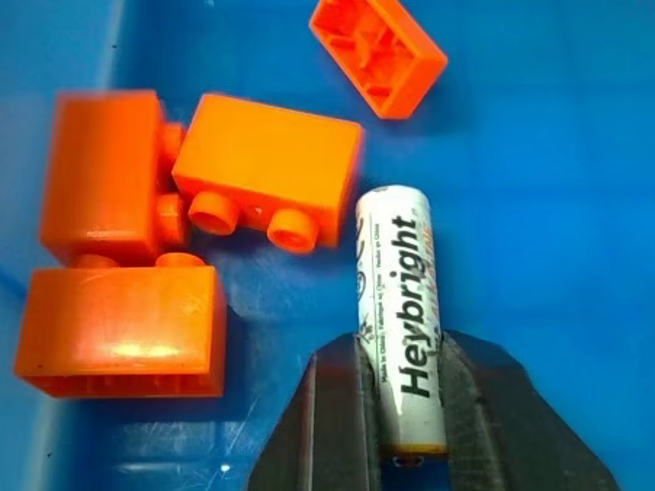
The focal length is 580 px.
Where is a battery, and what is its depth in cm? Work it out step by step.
Pixel: (398, 298)
Opposite edges: (358, 322), (438, 319)
Apparent size = √((438 - 358)² + (322 - 319)²) = 80 px
Actual size ≈ 1.3 cm
Depth = focal length × actual size / apparent size = 580 × 1.3 / 80 = 9.4 cm
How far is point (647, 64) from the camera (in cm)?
13.0
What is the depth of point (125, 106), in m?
0.10
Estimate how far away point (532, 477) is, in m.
0.06
